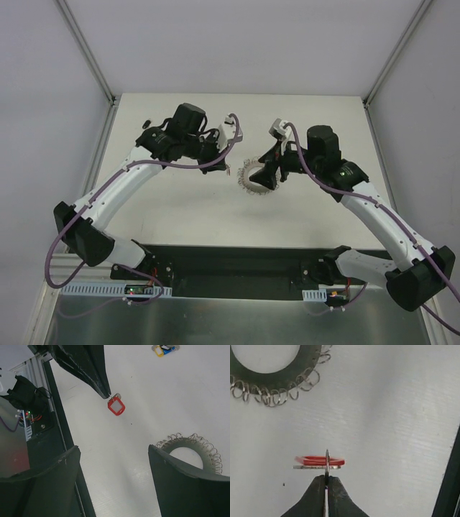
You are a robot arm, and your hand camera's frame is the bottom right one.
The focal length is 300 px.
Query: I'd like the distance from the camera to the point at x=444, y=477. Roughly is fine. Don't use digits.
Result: three hundred ninety-seven millimetres
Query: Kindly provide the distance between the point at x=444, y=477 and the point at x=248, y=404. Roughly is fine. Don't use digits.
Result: two hundred sixty-eight millimetres
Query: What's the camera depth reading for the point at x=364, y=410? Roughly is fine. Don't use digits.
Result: three hundred eighty-seven millimetres
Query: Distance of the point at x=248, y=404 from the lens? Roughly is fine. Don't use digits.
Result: three hundred seventy-one millimetres
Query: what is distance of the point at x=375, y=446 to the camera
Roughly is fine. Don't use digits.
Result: three hundred eighty-seven millimetres
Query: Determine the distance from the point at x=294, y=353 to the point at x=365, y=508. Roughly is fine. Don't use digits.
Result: two hundred fourteen millimetres
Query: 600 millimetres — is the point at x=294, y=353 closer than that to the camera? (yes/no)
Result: yes
